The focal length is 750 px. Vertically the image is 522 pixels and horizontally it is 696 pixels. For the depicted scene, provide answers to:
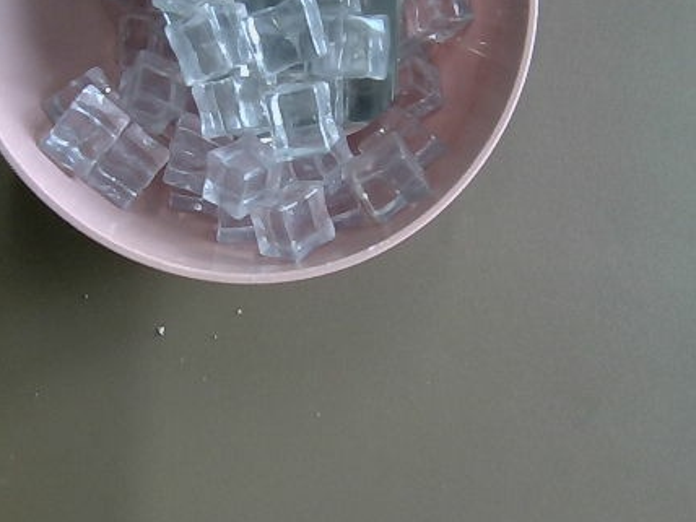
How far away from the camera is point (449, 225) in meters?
0.36

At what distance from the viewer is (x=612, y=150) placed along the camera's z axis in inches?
14.66

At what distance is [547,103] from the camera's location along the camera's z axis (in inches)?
14.47

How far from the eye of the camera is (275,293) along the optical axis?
13.99 inches

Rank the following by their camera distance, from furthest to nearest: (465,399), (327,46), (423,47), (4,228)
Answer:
(465,399), (4,228), (423,47), (327,46)

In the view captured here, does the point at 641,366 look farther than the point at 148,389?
Yes

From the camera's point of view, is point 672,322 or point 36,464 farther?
point 672,322

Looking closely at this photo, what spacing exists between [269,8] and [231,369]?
17.0 centimetres

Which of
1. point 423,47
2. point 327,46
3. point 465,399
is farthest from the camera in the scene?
point 465,399

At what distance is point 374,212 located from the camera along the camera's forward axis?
284 millimetres

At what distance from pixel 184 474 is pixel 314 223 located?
0.497 ft

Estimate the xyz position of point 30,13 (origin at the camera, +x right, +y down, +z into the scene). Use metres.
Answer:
(-0.121, -0.094, 0.281)

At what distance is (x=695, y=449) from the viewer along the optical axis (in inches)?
15.08

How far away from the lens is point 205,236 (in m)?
0.30

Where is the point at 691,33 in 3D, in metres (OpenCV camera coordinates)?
(0.167, -0.111, 0.375)

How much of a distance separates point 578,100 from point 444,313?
0.398ft

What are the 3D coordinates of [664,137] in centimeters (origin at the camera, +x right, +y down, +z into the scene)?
(15.4, -6.0, 37.5)

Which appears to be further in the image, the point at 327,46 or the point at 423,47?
the point at 423,47

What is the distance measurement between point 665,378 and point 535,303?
76mm

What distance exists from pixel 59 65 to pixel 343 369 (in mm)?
185

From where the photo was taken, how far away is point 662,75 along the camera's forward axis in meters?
0.37

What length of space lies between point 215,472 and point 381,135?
0.18m

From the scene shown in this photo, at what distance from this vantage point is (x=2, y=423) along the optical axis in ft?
1.12
